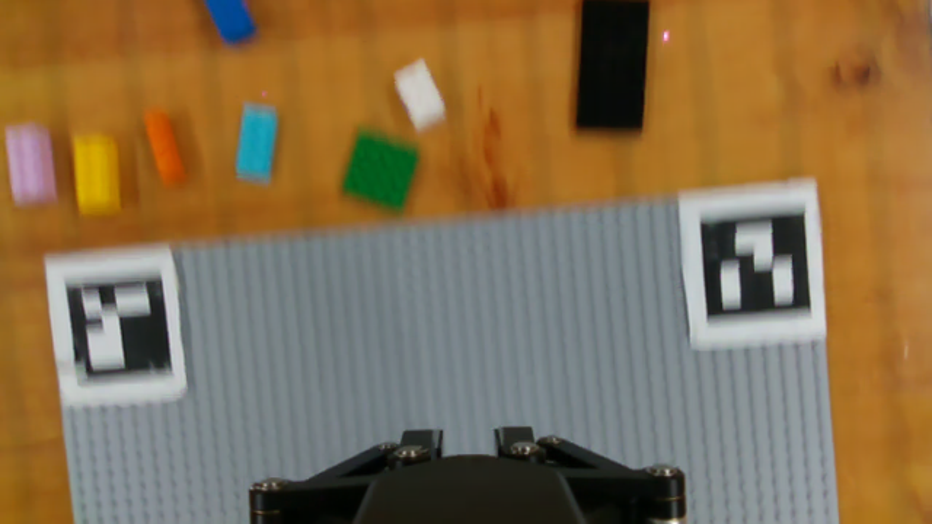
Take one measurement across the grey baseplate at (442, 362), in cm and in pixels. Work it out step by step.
Real size ≈ 31.4 cm
Endpoints: (188, 362), (826, 362)
Apparent size = 826 - 188 = 638 px
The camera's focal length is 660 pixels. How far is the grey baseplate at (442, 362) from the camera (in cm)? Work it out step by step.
Depth = focal length × real size / apparent size = 660 × 31.4 / 638 = 32.5 cm
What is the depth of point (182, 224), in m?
0.331
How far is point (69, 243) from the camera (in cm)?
33.4
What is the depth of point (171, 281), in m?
0.329
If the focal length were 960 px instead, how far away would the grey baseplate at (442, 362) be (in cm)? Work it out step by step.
Depth = focal length × real size / apparent size = 960 × 31.4 / 638 = 47.2 cm
